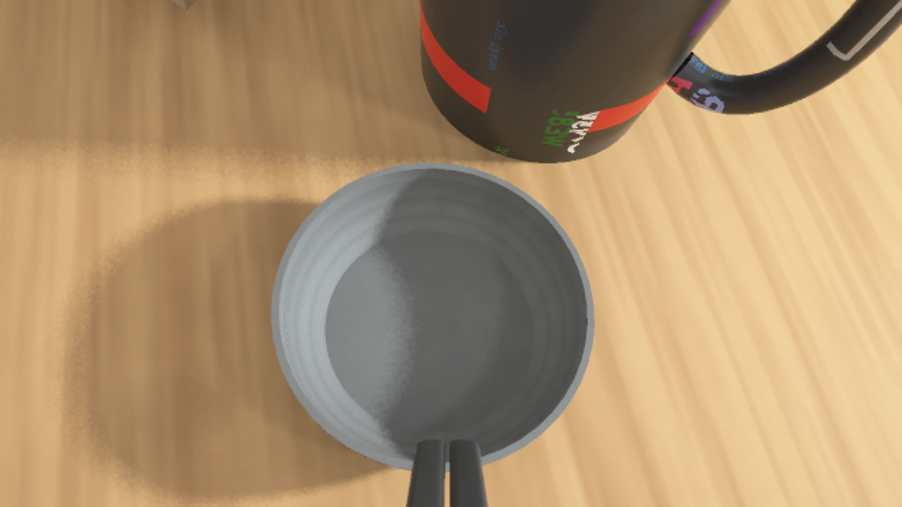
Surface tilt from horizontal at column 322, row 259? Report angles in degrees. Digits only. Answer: 57
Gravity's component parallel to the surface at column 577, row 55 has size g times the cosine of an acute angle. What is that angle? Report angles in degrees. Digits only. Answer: 4
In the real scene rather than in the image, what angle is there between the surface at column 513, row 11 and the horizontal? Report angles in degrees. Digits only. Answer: 86
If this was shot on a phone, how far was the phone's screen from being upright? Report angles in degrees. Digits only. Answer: 66
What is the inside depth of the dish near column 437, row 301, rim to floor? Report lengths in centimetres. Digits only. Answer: 1.8
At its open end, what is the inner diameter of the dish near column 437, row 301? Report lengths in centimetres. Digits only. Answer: 6.7
